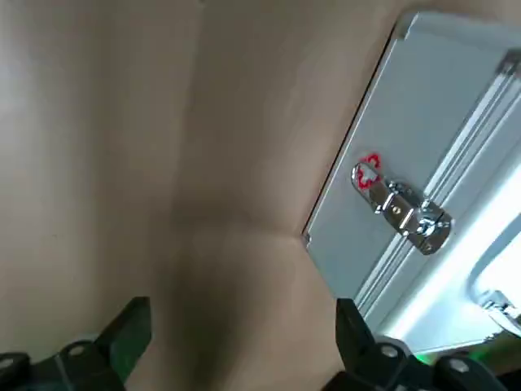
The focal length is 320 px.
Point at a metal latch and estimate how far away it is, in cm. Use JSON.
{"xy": [403, 207], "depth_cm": 22.4}
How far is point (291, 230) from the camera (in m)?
0.362
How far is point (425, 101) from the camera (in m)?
0.224
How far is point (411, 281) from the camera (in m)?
0.225
